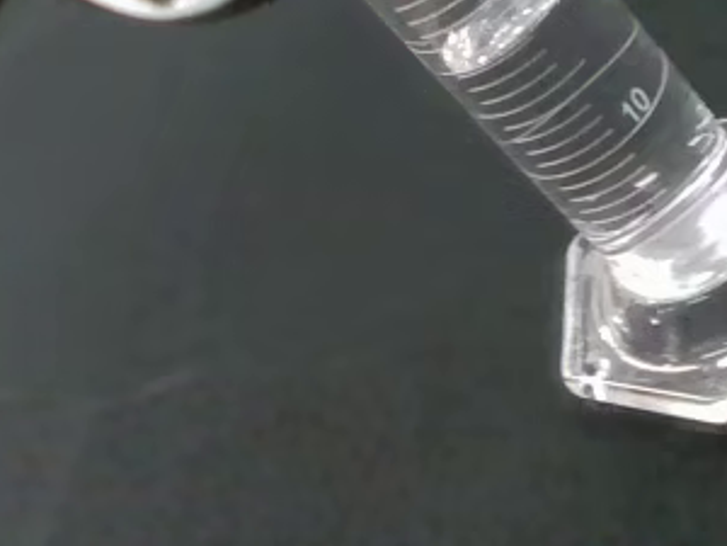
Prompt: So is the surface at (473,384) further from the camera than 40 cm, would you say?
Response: No.

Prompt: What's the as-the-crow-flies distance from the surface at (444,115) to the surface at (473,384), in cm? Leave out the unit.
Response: 8.4

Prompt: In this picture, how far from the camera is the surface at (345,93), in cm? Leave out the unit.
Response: 37.2

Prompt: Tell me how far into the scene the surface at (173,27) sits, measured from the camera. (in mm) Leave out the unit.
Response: 473

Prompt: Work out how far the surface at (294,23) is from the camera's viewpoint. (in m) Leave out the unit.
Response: 0.417

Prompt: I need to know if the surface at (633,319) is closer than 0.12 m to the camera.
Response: No.

